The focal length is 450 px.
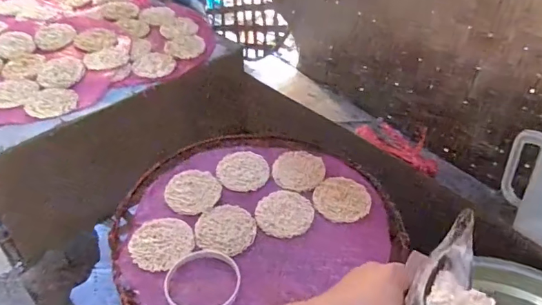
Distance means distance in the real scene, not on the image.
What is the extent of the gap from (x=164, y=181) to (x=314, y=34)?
56.8cm

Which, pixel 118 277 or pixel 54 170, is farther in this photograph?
pixel 54 170

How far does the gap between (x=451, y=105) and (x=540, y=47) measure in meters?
0.197

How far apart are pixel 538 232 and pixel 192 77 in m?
0.647

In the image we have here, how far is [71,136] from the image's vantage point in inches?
29.44

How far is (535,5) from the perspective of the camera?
25.04 inches

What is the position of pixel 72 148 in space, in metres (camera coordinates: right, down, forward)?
(-0.339, -0.006, 0.759)

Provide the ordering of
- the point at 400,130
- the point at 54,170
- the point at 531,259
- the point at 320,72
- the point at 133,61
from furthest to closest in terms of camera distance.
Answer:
the point at 320,72
the point at 400,130
the point at 133,61
the point at 54,170
the point at 531,259

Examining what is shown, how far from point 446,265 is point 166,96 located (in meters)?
0.606

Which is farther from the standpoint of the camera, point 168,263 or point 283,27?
point 283,27

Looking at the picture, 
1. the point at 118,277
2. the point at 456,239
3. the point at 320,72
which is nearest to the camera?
the point at 456,239

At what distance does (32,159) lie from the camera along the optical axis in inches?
28.15

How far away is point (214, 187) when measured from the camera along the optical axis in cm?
65.2

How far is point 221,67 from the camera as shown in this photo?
2.931ft

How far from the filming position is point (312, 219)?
0.614 m

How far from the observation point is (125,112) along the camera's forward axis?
793mm

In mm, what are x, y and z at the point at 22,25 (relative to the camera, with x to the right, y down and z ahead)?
(-525, -268, 940)

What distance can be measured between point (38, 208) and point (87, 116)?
7.14 inches

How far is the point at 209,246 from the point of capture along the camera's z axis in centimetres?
57.4

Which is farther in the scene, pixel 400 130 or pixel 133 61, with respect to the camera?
pixel 400 130

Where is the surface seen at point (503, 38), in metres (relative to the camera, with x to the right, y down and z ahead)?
(0.363, -0.177, 0.696)

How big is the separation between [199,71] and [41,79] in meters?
0.283

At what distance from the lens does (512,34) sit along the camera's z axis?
0.681 m
